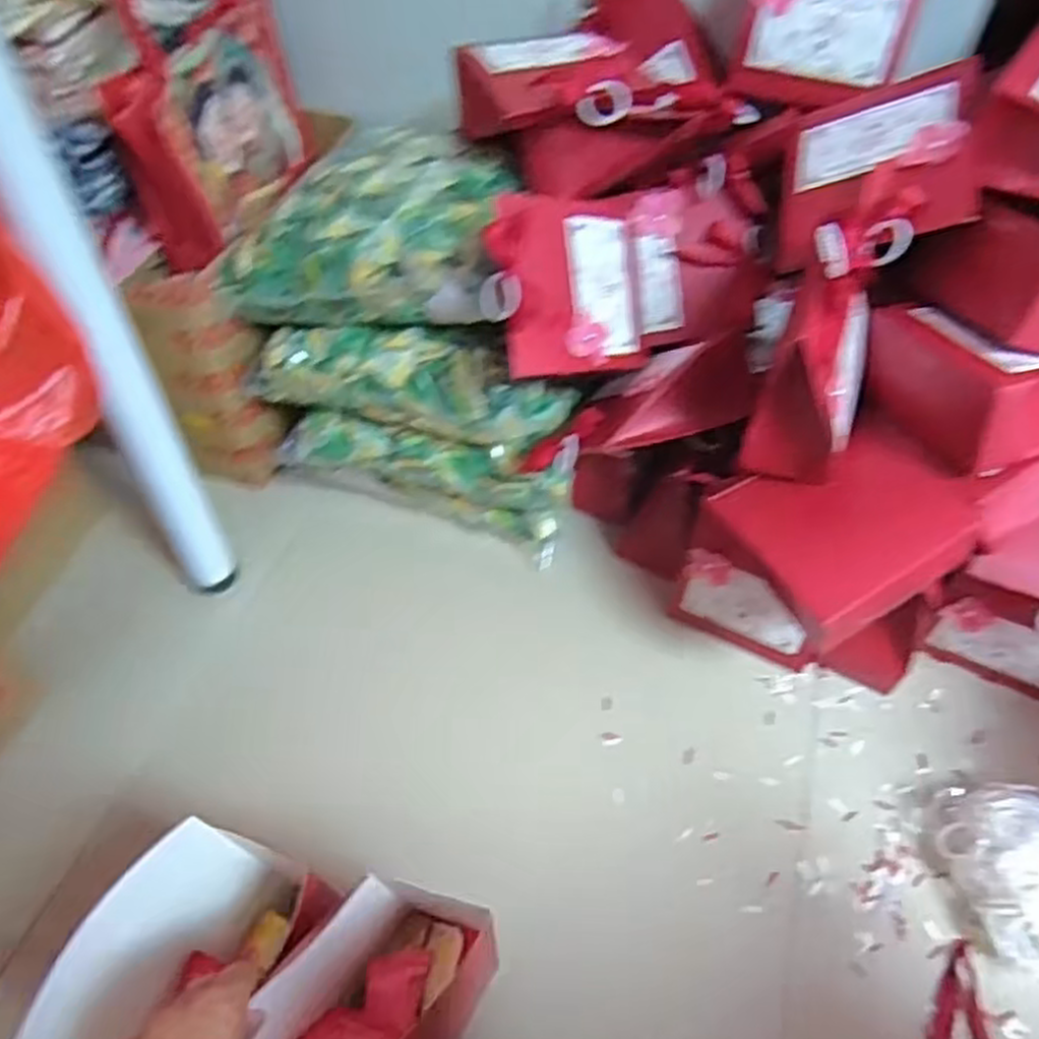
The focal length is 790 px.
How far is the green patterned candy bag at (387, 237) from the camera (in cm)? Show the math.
Edge pixels: (218, 269), (493, 269)
Physical span: about 27.1 cm
Span in pixels = 493 - 218 = 275 px
Distance from the camera = focal length * physical span / span in pixels = 790 * 27.1 / 275 = 77.9 cm
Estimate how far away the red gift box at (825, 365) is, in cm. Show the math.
Edge pixels: (878, 220), (791, 480)
Physical span: about 22.2 cm
Span in pixels = sqrt((878 - 791)^2 + (480 - 220)^2) = 274 px
Distance from the camera = focal length * physical span / span in pixels = 790 * 22.2 / 274 = 64.0 cm
